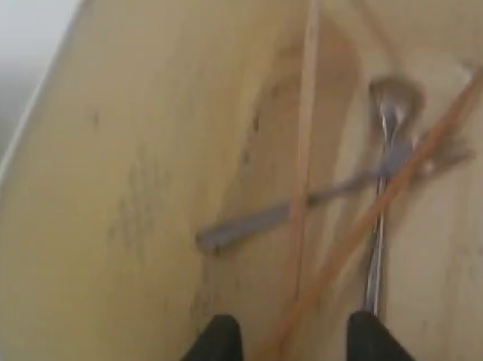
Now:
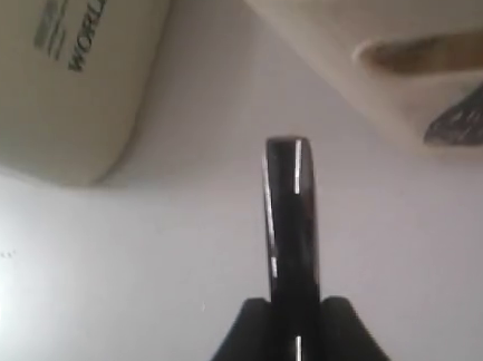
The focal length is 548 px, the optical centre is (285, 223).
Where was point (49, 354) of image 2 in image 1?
out of view
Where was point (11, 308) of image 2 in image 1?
out of view
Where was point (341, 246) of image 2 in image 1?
out of view
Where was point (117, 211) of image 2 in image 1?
out of view
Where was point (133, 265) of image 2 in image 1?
out of view
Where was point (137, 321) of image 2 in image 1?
out of view
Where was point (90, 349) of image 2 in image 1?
out of view
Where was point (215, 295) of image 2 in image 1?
out of view
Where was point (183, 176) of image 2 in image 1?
out of view
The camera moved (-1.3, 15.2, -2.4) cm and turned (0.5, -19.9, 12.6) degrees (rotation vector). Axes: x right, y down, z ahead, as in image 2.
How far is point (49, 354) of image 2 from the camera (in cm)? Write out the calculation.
Same point in image 1: out of view, so can't triangulate
Depth ≈ 35.9 cm
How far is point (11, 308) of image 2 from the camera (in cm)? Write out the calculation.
Same point in image 1: out of view, so can't triangulate
Depth ≈ 39.2 cm
